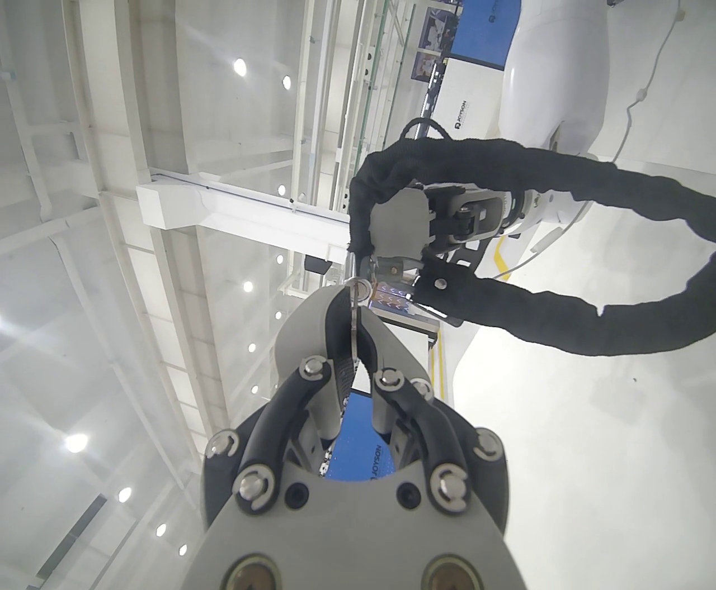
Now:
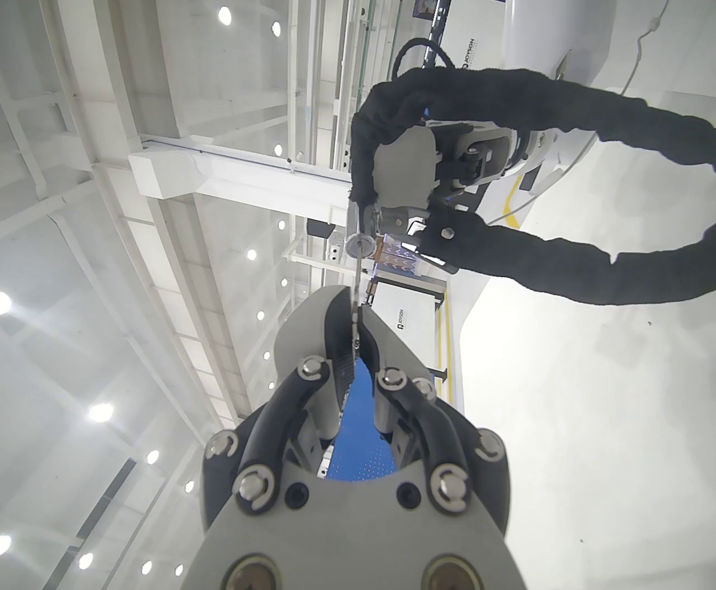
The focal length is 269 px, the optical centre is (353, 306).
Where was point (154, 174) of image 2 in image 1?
[160, 206]
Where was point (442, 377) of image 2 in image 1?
hidden
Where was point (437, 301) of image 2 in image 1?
[431, 341]
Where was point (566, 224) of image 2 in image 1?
[557, 279]
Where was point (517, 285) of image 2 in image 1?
[508, 336]
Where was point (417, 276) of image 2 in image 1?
[411, 314]
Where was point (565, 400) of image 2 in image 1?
[564, 456]
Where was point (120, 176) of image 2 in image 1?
[126, 205]
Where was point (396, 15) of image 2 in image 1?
[396, 77]
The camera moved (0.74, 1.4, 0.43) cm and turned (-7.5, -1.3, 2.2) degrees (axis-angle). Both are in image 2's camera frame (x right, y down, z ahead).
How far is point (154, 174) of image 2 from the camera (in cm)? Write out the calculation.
In image 1: (160, 206)
Lens distortion: too large to triangulate
Estimated depth ≈ 360.9 cm
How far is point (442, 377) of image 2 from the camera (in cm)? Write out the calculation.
In image 1: hidden, so can't triangulate
Estimated depth ≈ 293.7 cm
